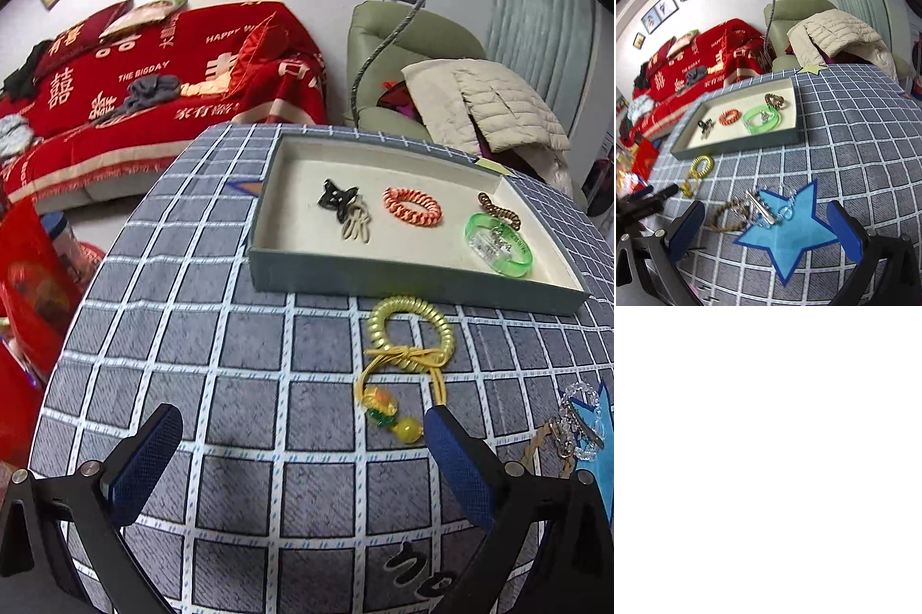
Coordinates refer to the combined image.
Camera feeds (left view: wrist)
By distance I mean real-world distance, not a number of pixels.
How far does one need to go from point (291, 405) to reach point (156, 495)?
0.085 metres

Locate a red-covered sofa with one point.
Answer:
(158, 85)

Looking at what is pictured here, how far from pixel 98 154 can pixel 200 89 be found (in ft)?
1.743

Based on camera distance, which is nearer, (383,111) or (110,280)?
(110,280)

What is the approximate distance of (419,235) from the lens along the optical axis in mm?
229

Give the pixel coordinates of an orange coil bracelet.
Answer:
(413, 206)

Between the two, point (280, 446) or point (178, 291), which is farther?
point (178, 291)

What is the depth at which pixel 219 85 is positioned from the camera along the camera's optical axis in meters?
0.975

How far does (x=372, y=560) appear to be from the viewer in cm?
9.3

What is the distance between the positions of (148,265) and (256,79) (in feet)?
2.688

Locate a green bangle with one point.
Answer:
[500,245]

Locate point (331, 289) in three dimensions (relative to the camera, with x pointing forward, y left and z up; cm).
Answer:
(18.0, -1.5, 1.1)

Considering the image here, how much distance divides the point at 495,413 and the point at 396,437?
6.8 centimetres

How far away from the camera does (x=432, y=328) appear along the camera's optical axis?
0.175m

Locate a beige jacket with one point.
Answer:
(483, 99)

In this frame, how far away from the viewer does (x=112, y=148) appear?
80.2 centimetres

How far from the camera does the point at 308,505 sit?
11.0 centimetres

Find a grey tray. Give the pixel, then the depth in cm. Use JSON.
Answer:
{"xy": [394, 278], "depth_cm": 17.0}

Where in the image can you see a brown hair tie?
[497, 210]

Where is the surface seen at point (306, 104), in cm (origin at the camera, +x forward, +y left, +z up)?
(73.7, 0.0, 62.1)

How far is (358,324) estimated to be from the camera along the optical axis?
17.3 cm

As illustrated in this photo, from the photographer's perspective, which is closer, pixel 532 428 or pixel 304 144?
pixel 532 428

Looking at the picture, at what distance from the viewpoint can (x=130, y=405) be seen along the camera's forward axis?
131 mm
